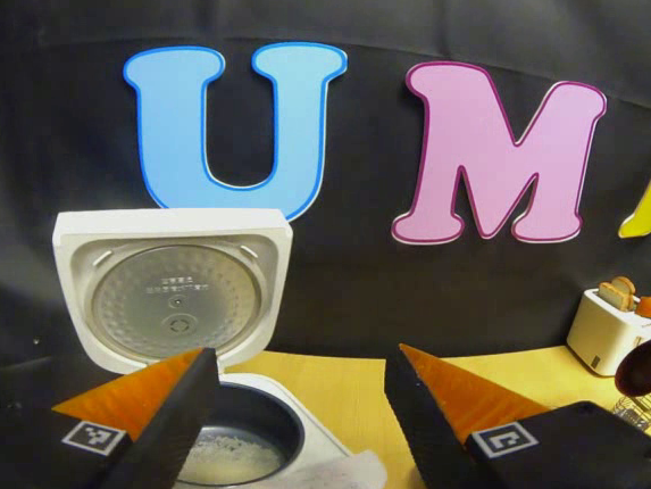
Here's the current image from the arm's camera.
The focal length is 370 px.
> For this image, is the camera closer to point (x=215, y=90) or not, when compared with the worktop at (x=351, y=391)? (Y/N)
Y
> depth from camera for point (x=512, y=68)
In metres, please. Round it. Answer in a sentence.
The depth of point (x=512, y=68) is 0.45 metres.
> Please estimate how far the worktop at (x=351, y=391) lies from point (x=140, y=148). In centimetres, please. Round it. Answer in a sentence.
The worktop at (x=351, y=391) and point (x=140, y=148) sit about 62 centimetres from each other.
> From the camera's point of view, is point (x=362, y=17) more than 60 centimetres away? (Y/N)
N
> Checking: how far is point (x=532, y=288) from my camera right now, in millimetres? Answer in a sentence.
Point (x=532, y=288) lies at roughly 653 millimetres from the camera.
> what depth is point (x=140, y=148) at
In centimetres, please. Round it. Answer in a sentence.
The distance between the lens and point (x=140, y=148) is 50 centimetres.
